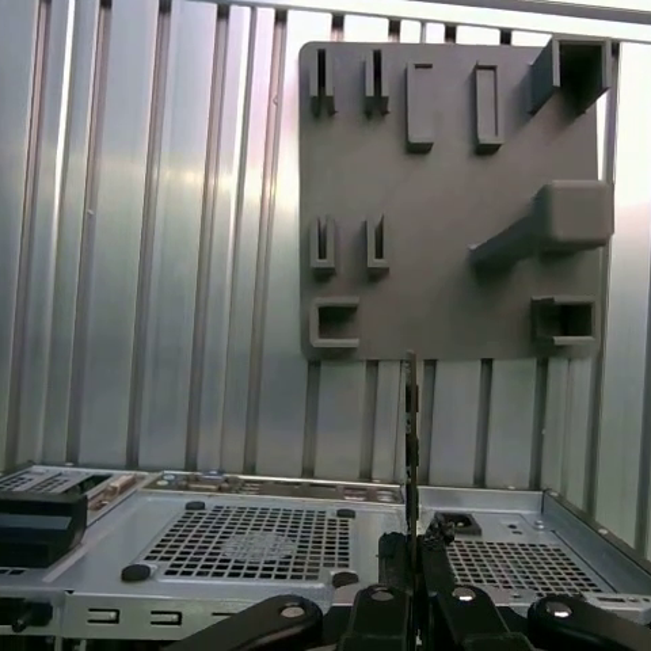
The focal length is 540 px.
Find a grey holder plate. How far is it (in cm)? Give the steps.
Pixel: (430, 143)
Edges: (454, 45), (457, 358)
Size in pixels = √((457 − 454)² + (358 − 45)²) = 313 px
True size ≈ 21.4 cm
Distance = focal length × true size / size in pixels = 540 × 21.4 / 313 = 36.9 cm
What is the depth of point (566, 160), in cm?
37.0
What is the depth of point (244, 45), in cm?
36.5
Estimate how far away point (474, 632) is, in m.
0.097
